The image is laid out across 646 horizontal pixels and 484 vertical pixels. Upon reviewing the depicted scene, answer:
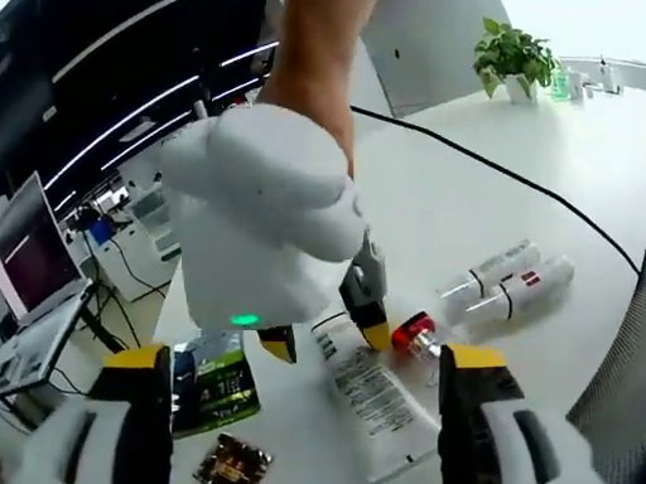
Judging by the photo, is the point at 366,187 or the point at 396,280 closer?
the point at 396,280

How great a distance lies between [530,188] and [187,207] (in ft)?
1.482

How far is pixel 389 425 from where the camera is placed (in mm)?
162

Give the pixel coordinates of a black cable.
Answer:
(507, 172)

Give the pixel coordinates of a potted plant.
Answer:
(515,57)

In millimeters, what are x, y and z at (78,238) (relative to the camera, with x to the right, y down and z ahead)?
(-2577, 6, 1935)

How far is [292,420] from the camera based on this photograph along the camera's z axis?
0.633 ft

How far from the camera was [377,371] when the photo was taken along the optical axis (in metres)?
0.188

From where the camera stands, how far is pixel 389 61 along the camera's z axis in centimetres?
288.2

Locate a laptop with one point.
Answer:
(25, 260)

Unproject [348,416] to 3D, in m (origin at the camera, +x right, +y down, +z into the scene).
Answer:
(0.023, 0.141, 0.181)

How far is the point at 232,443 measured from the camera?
18.2 cm

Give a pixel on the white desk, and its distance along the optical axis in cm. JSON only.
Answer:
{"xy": [492, 204], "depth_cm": 33.2}

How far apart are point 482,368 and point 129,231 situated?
2.663m

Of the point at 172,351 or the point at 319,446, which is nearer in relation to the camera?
the point at 319,446

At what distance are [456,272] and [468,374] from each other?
21.3 centimetres

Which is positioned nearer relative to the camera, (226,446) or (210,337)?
(226,446)

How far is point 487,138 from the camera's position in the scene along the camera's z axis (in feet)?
1.803

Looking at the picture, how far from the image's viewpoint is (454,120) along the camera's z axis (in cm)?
78.9

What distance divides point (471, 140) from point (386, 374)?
624 millimetres

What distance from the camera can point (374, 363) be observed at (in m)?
0.193
